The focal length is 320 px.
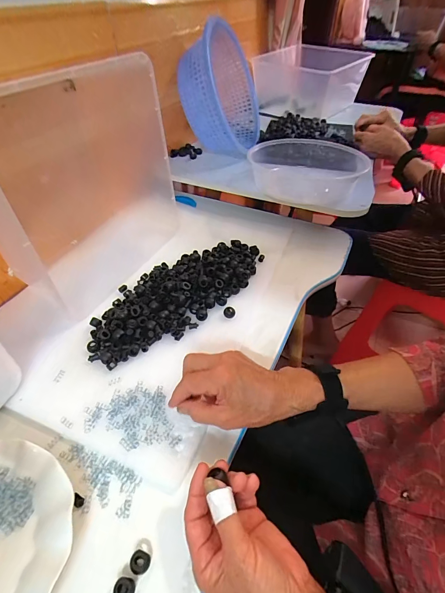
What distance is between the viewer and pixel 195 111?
72.9cm

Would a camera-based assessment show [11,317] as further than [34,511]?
Yes

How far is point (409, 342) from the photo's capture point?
129.8 cm

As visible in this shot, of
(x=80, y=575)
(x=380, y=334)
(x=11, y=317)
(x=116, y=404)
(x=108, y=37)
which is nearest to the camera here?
(x=80, y=575)

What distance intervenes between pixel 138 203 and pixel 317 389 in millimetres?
491

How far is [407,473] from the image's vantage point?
0.349 m

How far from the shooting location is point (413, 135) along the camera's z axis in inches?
31.89

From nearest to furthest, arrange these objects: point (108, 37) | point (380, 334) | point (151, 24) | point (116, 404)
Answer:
point (116, 404)
point (108, 37)
point (151, 24)
point (380, 334)

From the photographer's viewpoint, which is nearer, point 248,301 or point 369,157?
point 248,301

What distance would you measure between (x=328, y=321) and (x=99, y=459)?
2.886 ft

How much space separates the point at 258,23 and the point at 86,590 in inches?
56.98

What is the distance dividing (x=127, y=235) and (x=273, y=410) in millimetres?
451

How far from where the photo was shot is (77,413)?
0.380 metres

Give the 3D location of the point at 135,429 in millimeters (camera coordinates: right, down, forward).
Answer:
(-100, 154, 365)

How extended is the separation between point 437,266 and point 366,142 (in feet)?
1.106

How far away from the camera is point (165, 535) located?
306 millimetres

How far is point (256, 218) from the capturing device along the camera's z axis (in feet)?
2.324

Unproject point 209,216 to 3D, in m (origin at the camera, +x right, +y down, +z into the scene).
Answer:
(-0.030, -0.178, 0.699)

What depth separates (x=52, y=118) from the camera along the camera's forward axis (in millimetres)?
518

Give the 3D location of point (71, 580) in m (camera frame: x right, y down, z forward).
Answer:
(-0.135, 0.253, 0.282)

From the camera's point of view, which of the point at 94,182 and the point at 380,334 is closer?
the point at 94,182

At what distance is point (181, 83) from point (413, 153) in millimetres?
537

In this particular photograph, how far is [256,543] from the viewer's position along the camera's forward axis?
0.262m
